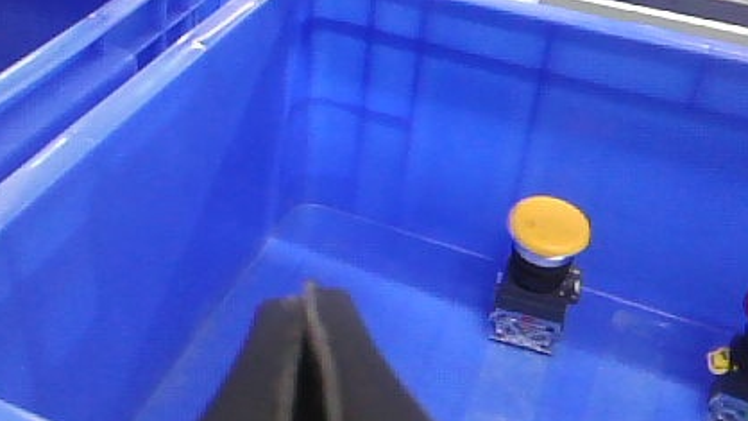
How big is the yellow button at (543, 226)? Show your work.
Actual span ≈ 3.8 cm
Edges: (509, 226), (589, 226)
Span in pixels = 589 - 509 = 80 px
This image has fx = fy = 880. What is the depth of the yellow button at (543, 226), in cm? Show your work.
Distance from the camera = focal length × actual span / span in pixels = 880 × 3.8 / 80 = 41.8 cm
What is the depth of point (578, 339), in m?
0.468
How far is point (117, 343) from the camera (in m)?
0.378
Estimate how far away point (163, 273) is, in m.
0.405
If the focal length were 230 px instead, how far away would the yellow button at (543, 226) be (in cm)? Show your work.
Distance from the camera = focal length × actual span / span in pixels = 230 × 3.8 / 80 = 10.9 cm
